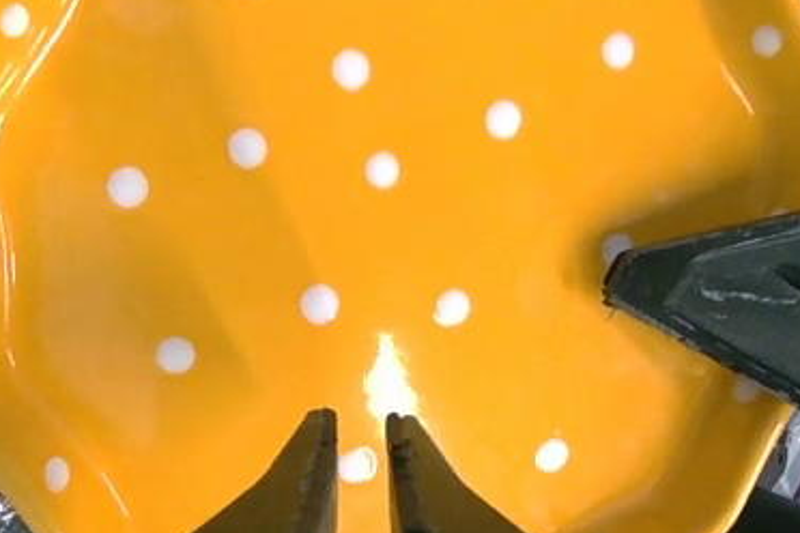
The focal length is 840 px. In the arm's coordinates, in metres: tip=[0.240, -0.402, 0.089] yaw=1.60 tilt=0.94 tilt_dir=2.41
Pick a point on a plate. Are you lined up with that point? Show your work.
Plate: pixel (302, 104)
Spot straight below the gripper: (241, 382)
Offset right in the image ≈ 0.016 m
Offset up in the image ≈ 0.058 m
Image right, in the arm's axes = (cos(yaw), sin(yaw)) = (cos(1.60), sin(1.60)) = (-0.029, 1.000)
Image up, in the arm's axes = (-sin(yaw), cos(yaw)) = (-1.000, -0.029)
Move = offset right × image right + offset up × image up = 0.016 × (-0.029, 1.000) + 0.058 × (-1.000, -0.029) = (-0.058, 0.014) m
Target = tip + move = (0.240, -0.402) + (-0.058, 0.014) = (0.182, -0.388) m
Length of the move = √((-0.058)² + 0.014²) = 0.060 m
Lined up (within 0.02 m)? 0.060 ≥ 0.02, so no
